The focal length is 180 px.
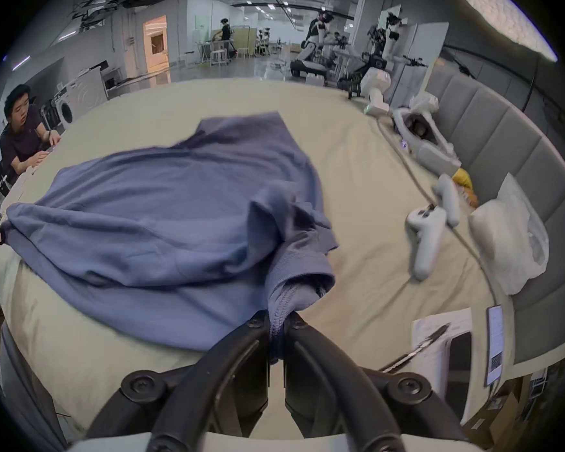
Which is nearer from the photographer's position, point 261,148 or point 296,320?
point 296,320

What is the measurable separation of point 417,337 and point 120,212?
16.79 inches

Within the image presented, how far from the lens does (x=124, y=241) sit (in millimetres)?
165

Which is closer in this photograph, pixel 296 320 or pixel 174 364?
pixel 296 320

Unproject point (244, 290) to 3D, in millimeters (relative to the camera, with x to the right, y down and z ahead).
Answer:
(-35, 59, 159)

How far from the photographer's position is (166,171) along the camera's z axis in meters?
0.245

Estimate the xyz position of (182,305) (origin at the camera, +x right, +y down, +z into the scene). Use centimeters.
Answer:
(-9.3, 7.4, 14.4)

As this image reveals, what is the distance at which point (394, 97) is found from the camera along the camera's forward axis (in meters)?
2.170

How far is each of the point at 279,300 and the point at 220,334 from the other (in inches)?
3.17

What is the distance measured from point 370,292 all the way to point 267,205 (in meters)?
0.154

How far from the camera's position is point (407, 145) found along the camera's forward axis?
16.30 inches

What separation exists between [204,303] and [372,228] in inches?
8.88

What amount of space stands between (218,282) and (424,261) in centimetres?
25.4

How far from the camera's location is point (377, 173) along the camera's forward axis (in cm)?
31.1

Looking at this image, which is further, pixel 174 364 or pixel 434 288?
pixel 434 288

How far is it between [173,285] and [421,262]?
29.8 centimetres

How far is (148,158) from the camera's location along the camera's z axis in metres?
0.261

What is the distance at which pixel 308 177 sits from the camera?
0.266m

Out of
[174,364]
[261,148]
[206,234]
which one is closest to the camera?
[174,364]

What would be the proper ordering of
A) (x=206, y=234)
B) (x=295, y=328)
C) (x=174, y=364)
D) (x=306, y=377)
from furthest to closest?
(x=206, y=234) > (x=174, y=364) > (x=295, y=328) > (x=306, y=377)

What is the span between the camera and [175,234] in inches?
7.04

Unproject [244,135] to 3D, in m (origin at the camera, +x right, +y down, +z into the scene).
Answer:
(-0.066, -0.158, 0.291)

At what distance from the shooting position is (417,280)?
7.77 inches
